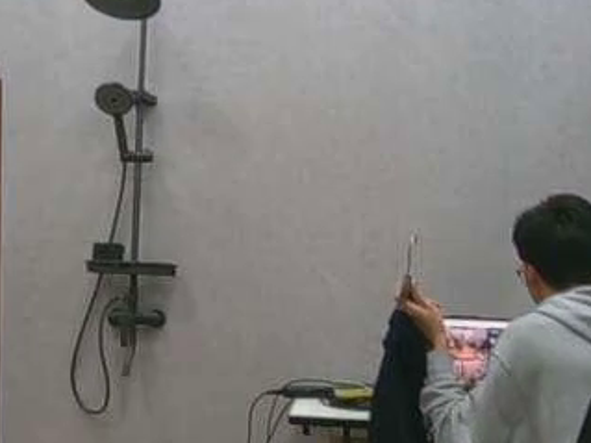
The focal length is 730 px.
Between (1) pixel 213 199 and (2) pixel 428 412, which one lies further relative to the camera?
(1) pixel 213 199

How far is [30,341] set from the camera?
7.947 ft

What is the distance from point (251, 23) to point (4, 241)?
1097mm

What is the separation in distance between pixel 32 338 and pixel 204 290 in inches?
24.26

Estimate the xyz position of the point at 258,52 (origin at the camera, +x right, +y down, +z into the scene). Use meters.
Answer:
(-0.119, -0.539, 2.437)

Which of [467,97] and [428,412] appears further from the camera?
[467,97]

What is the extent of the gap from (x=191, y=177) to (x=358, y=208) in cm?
55.4

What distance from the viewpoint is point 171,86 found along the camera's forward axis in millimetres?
2455

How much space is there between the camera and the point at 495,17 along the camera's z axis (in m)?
2.378

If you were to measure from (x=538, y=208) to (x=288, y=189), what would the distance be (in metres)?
1.055

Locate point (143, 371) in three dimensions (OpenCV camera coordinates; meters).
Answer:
(-0.504, 0.500, 2.382)

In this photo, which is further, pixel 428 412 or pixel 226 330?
pixel 226 330

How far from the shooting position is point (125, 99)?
2.270 meters

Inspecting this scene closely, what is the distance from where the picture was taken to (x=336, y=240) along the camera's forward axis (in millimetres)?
2364

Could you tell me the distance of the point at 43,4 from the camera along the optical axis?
2519 millimetres

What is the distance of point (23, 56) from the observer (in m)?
2.510

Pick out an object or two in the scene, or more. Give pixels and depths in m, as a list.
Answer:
- dark garment [401, 416]: 1.460 m

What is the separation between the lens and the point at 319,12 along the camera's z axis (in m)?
2.430
